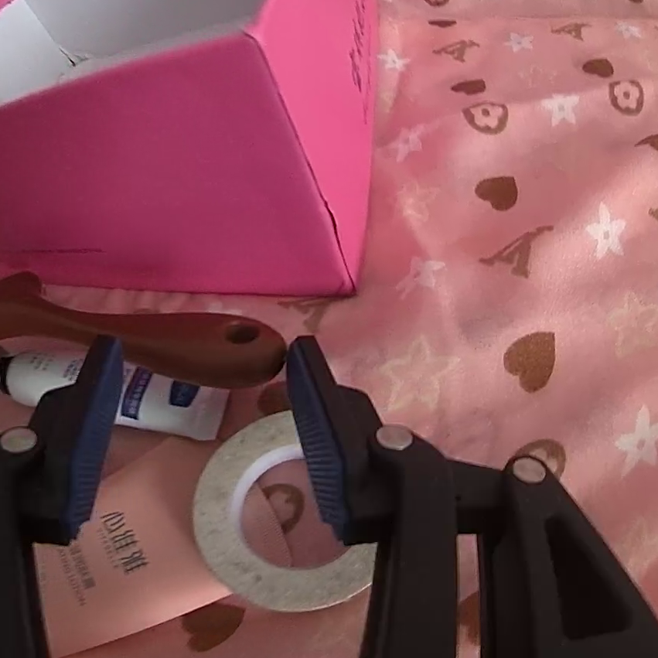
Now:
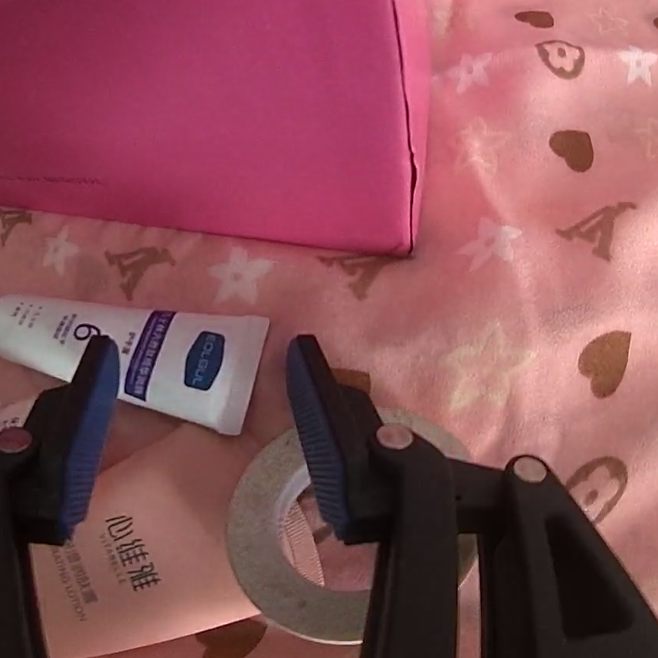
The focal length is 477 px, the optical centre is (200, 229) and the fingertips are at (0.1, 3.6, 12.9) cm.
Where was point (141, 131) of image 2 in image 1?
[127, 205]
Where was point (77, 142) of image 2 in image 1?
[79, 216]
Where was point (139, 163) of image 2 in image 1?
[129, 232]
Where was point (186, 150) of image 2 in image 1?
[162, 218]
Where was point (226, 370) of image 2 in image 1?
[204, 390]
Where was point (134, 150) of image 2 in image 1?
[124, 221]
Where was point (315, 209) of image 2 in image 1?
[267, 260]
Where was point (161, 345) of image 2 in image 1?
[151, 376]
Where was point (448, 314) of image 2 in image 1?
[381, 334]
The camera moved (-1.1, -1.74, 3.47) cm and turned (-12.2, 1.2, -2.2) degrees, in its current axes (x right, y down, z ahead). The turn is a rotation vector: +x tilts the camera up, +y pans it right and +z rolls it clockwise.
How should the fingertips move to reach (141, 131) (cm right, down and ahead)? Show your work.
In image 1: (127, 205)
Lens distortion: small
Without the rotation = (127, 205) rotated by (12.2, -1.2, 2.2) degrees = (117, 97)
Disparity in y = 97 − 131 = -34 px
Pixels from centre = 97 − 229 = -132 px
Depth = (focal length × move down − pixels from centre × move ahead) / disparity = (477 × (-1.74) − (-132) × 3.47) / (-34) = (-829.98 − (-458.04)) / (-34) = -371.94 / (-34) = 10.9 cm
Right of the camera = (x − centre x) × depth / focal length = (141 − 200) × 10.9 / 477 = -1.3 cm
Down from the camera = (y − centre y) × depth / focal length = (131 − 229) × 10.9 / 477 = -2.2 cm
From the fingertips = (right, down, depth) − fingertips = (-1.3, -2.2, 10.9) − (0.1, 3.6, 12.9) = (-1.4, -5.8, -2.0) cm
Between the fingers? no
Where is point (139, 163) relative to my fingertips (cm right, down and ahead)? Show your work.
In image 1: (129, 232)
Lens distortion: small
Without the rotation = (129, 232) rotated by (12.2, -1.2, 2.2) degrees = (119, 126)
Disparity in y = 126 − 163 = -37 px
Pixels from centre = 126 − 229 = -103 px
Depth = (focal length × move down − pixels from centre × move ahead) / disparity = (477 × (-1.74) − (-103) × 3.47) / (-37) = (-829.98 − (-357.41)) / (-37) = -472.57 / (-37) = 12.8 cm
Right of the camera = (x − centre x) × depth / focal length = (139 − 200) × 12.8 / 477 = -1.6 cm
Down from the camera = (y − centre y) × depth / focal length = (163 − 229) × 12.8 / 477 = -1.8 cm
From the fingertips = (right, down, depth) − fingertips = (-1.6, -1.8, 12.8) − (0.1, 3.6, 12.9) = (-1.7, -5.4, -0.1) cm
Between the fingers? no
